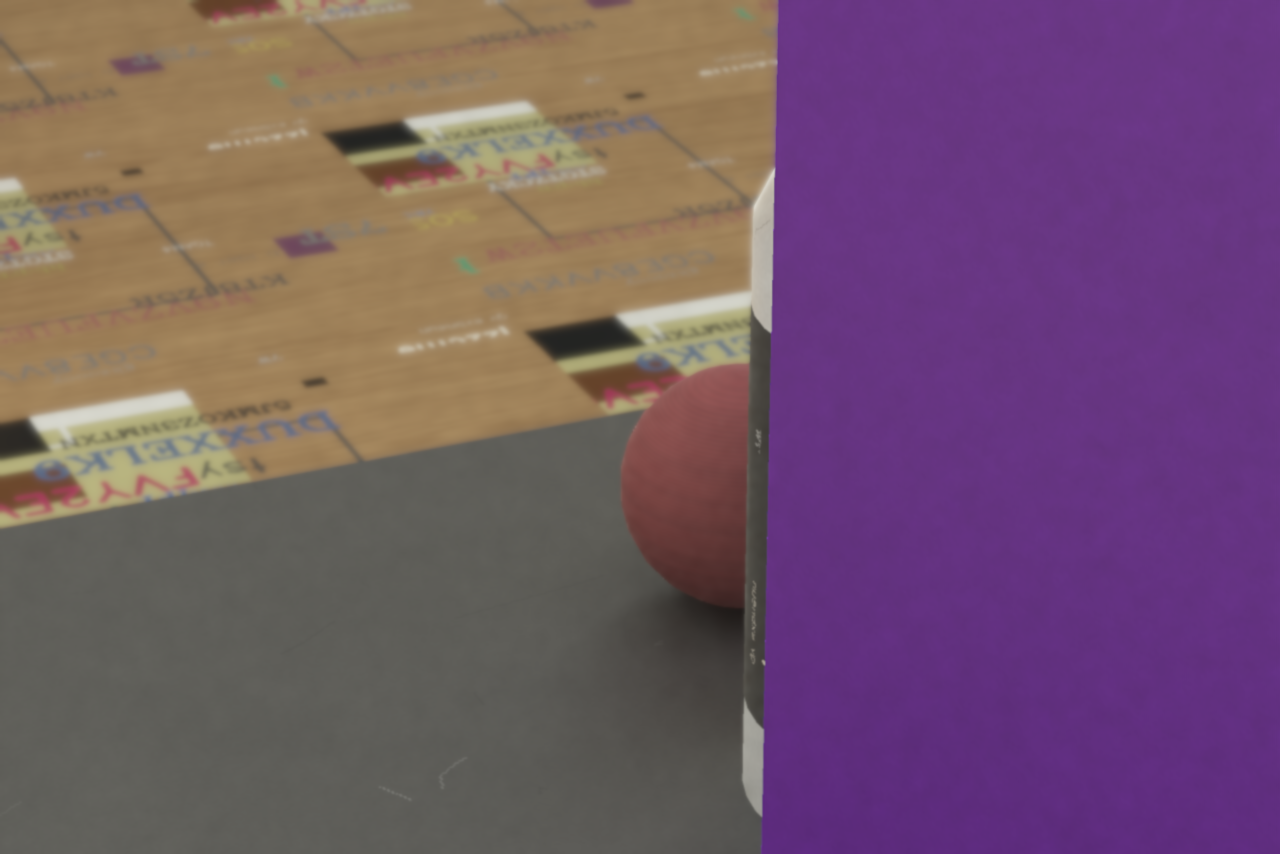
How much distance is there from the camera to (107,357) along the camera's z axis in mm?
2405

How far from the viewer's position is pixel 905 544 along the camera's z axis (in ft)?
1.412

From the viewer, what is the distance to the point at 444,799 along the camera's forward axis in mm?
554

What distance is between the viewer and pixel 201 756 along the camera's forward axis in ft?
1.854

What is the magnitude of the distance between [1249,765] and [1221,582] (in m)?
0.022

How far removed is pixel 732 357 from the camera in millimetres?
2407

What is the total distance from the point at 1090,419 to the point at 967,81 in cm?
4.0

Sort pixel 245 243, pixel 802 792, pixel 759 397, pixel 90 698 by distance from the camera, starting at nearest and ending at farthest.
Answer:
1. pixel 802 792
2. pixel 759 397
3. pixel 90 698
4. pixel 245 243

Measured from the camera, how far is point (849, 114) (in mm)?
414

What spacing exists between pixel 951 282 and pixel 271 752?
190 millimetres

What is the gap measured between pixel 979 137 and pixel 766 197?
0.376 feet

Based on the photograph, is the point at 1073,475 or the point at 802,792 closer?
the point at 1073,475

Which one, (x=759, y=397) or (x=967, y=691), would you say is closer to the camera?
(x=967, y=691)

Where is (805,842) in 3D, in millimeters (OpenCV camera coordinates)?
(20, 51, 457)

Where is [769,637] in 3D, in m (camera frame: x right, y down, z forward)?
(0.016, 0.025, 0.448)

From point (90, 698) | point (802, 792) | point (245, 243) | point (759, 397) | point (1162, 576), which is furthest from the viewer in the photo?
point (245, 243)

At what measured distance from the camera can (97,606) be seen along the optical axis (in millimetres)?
609

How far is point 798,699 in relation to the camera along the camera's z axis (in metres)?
0.449

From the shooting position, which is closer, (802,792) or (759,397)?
(802,792)

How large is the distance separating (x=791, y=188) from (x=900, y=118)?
0.019 meters

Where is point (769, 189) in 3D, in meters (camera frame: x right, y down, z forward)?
(0.018, -0.033, 0.517)

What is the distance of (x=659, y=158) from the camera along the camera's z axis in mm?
2728

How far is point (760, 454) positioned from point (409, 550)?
11.6 cm
